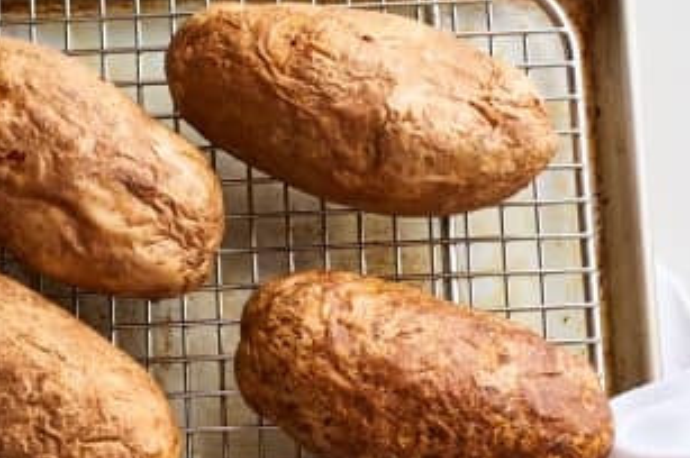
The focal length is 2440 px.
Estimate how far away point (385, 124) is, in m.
0.809
